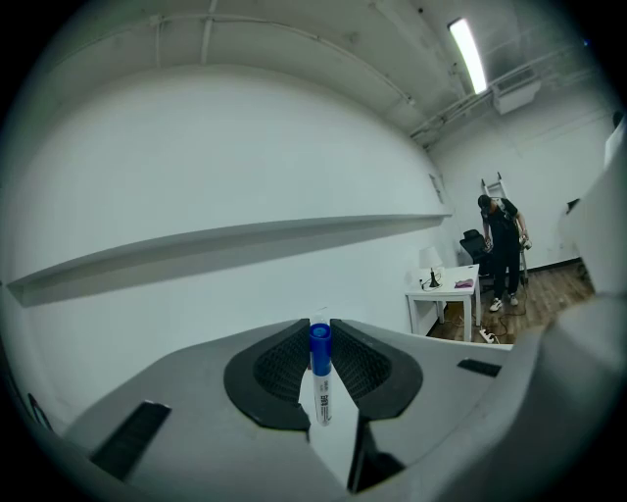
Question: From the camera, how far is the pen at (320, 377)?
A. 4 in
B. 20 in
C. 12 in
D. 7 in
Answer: A. 4 in

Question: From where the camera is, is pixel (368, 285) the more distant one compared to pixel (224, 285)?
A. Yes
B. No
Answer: A. Yes

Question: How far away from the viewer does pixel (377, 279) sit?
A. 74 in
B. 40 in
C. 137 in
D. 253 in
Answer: B. 40 in

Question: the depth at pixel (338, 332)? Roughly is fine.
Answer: 4 in

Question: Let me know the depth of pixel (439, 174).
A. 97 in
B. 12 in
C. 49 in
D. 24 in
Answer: A. 97 in

